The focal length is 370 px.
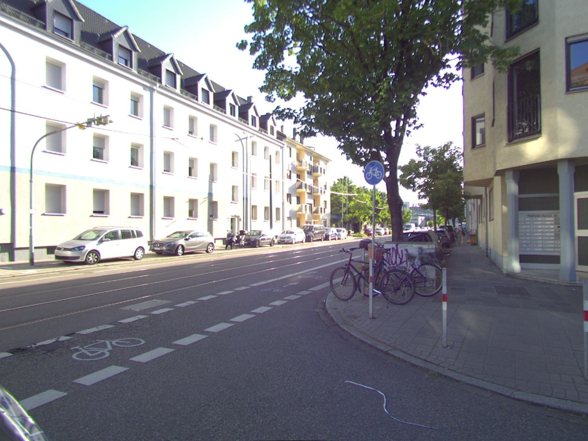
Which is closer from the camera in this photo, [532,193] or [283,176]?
[532,193]

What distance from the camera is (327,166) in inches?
2232

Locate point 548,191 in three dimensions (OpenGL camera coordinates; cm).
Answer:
(748, 82, -1070)

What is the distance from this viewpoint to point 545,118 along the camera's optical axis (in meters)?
10.1

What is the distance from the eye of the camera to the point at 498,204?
12307mm

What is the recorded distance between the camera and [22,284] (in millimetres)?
10097

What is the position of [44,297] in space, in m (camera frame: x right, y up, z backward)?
(-5.47, -1.63, -8.08)

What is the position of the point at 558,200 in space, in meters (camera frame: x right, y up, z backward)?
(7.70, 0.58, -10.61)

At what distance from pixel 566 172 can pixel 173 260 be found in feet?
49.3

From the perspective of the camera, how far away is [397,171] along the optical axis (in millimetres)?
9464

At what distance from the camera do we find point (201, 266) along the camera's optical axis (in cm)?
1361

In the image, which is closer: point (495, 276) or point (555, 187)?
point (495, 276)

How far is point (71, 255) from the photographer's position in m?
15.9

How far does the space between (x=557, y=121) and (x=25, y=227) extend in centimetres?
2080

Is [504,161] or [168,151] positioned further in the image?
[168,151]

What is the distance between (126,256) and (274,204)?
21932 millimetres

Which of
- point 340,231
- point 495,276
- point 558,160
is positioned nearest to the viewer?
point 495,276

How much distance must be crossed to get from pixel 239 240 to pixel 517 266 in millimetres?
20659

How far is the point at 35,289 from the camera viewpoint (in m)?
9.29

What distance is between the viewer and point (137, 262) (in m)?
17.0

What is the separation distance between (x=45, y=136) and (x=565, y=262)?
73.5ft

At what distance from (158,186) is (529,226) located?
21.4m

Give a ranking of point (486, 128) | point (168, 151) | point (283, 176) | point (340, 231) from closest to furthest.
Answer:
point (486, 128), point (168, 151), point (283, 176), point (340, 231)
